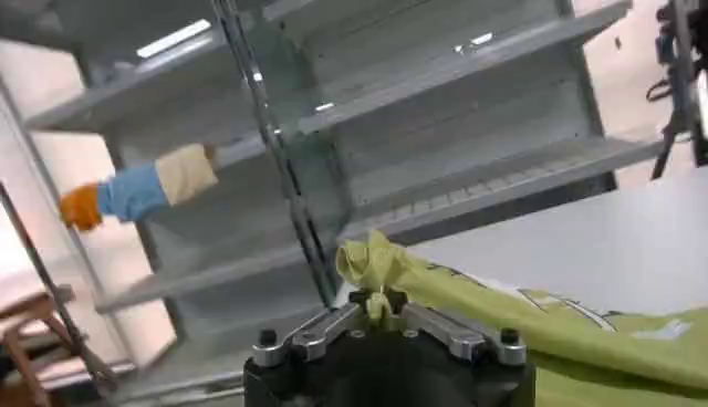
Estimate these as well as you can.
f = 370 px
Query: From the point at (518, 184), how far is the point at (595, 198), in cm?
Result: ~46.4 cm.
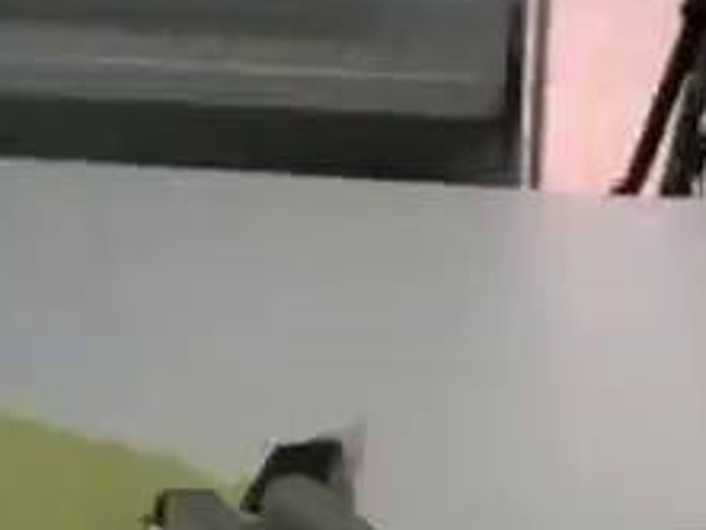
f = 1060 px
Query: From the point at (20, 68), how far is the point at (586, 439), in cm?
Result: ~88.2 cm.
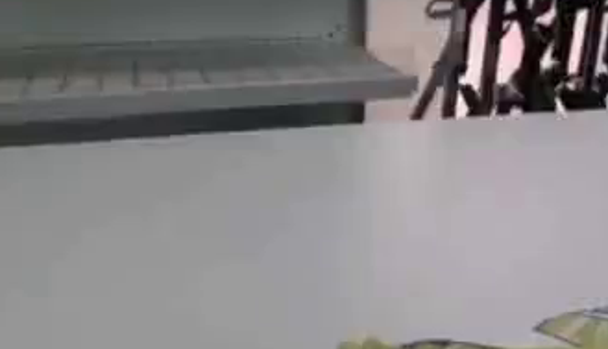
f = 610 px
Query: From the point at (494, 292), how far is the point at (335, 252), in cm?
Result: ~9.7 cm.
